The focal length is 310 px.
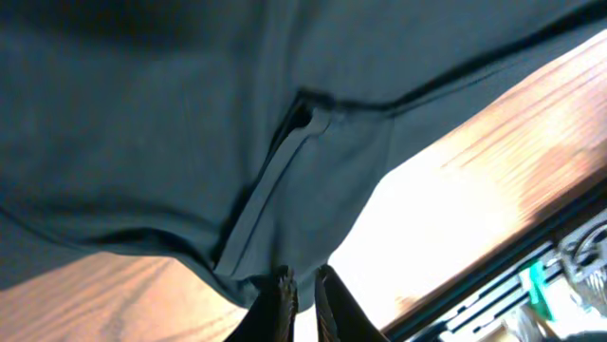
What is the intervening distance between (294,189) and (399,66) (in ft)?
0.391

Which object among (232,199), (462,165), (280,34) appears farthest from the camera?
(462,165)

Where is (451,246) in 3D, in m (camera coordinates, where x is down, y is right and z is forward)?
(0.072, 0.141, 0.295)

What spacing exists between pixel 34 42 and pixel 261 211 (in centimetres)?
16.9

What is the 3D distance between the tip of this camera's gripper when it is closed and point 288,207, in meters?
0.141

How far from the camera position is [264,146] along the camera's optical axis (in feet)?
0.727

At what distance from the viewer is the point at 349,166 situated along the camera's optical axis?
238 millimetres

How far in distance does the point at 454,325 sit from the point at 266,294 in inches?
12.08

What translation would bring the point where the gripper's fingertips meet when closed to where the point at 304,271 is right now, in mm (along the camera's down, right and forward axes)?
(47, 0, 154)

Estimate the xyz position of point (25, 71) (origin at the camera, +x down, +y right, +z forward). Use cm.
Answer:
(-5.8, -16.2, 17.6)

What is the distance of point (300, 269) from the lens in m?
0.249

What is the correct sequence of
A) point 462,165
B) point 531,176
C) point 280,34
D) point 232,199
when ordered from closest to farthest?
1. point 280,34
2. point 232,199
3. point 462,165
4. point 531,176

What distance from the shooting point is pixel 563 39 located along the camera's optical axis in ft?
0.806

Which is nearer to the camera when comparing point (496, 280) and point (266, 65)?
point (266, 65)

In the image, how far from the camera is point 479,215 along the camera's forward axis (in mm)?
289

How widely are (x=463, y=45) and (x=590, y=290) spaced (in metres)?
0.293

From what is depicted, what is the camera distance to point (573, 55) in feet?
0.834

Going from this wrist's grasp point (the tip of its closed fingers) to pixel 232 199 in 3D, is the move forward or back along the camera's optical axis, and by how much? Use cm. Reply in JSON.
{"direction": "forward", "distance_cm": 13.4}

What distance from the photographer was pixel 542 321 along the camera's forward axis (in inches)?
12.50

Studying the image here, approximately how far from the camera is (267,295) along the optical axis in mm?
71

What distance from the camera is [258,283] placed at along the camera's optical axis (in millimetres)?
246

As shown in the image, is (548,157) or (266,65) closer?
(266,65)

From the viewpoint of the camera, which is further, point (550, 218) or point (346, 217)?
point (550, 218)

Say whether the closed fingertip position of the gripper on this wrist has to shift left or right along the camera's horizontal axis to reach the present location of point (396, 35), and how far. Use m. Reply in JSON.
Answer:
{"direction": "right", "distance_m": 0.065}

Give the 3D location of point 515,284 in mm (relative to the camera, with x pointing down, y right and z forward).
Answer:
(113, 210, 304)

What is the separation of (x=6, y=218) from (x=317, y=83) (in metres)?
0.224

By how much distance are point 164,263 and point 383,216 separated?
7.14 inches
